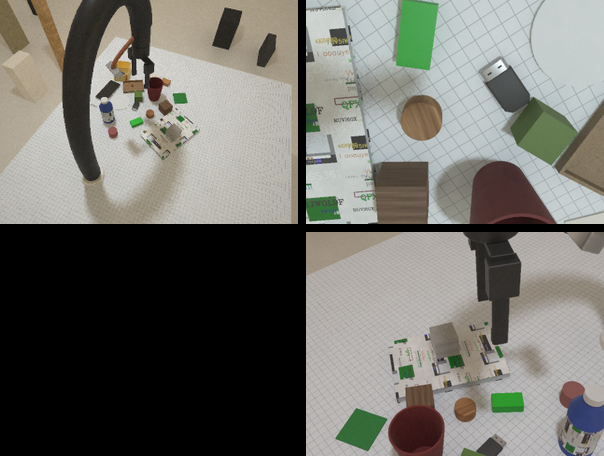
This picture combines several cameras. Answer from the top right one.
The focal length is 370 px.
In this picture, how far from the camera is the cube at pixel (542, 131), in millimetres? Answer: That's 337 millimetres.
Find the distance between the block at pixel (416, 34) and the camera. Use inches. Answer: Approximately 13 inches.
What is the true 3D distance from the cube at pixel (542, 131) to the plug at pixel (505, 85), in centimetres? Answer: My estimate is 6 centimetres.
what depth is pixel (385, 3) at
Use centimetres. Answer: Pixel (385, 3) sits about 33 centimetres away.
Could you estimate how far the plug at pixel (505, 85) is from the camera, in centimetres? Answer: About 35 centimetres from the camera.
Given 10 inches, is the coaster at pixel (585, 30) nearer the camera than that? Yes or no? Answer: no
